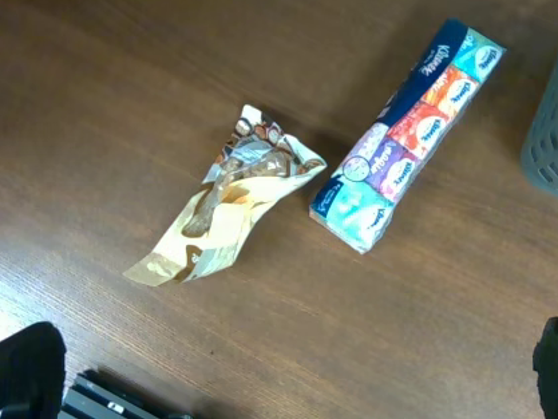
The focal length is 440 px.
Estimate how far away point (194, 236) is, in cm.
42.0
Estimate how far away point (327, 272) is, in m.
0.465
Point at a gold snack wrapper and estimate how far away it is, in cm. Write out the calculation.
Pixel: (266, 165)
Opposite edges: (176, 280), (286, 134)
Size in pixels = √((286 − 176)² + (280 − 134)²) = 183 px
Actual size ≈ 17.9 cm
Distance from the camera = focal length × actual size / size in pixels = 440 × 17.9 / 183 = 43.0 cm
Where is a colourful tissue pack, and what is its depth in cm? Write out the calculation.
Pixel: (355, 202)
Opposite edges: (378, 115), (434, 152)
Size in pixels = √((434 − 378)² + (152 − 115)²) = 67 px
Actual size ≈ 6.8 cm
Distance from the camera = focal length × actual size / size in pixels = 440 × 6.8 / 67 = 44.7 cm
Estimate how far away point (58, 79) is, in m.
0.499
